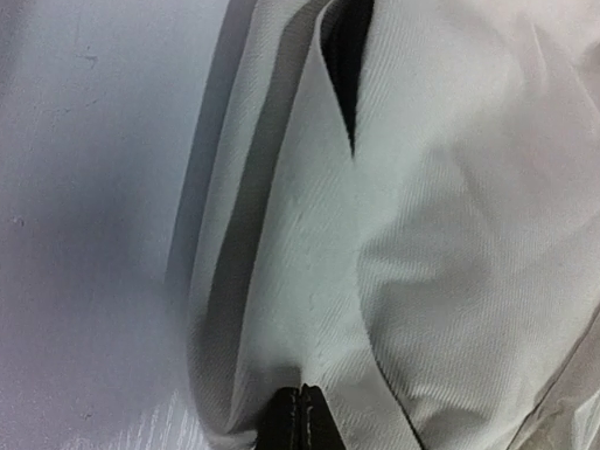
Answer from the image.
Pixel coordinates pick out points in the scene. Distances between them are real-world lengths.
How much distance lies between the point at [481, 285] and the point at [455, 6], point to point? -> around 99 millimeters
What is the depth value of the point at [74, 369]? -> around 82 millimeters
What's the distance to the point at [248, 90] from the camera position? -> around 93 millimeters
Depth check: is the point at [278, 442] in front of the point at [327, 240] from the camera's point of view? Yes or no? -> yes
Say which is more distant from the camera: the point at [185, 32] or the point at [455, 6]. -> the point at [455, 6]
